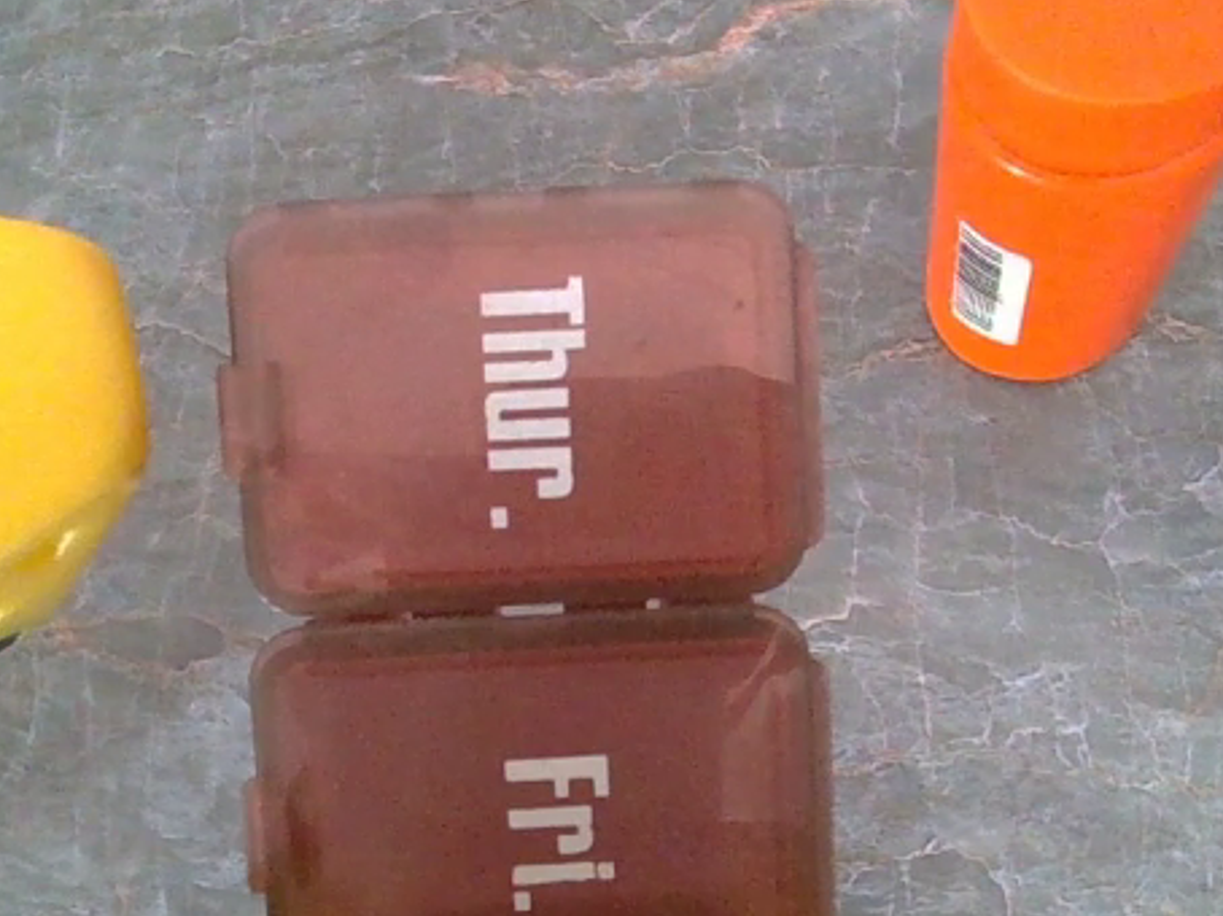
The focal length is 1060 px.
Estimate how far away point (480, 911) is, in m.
0.072
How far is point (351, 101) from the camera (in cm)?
32.6
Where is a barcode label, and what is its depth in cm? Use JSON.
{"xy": [992, 278], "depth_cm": 21.2}
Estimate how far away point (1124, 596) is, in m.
0.240
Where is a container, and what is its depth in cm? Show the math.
Location: (497, 400)
Edges: (223, 415), (815, 386)
Apparent size = sqrt((815 - 223)**2 + (415 - 386)**2) = 593 px
Actual size ~ 4.0 cm
Depth = focal length * actual size / apparent size = 1060 * 4.0 / 593 = 7.2 cm
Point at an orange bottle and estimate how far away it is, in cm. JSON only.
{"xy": [1105, 84], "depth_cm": 15.4}
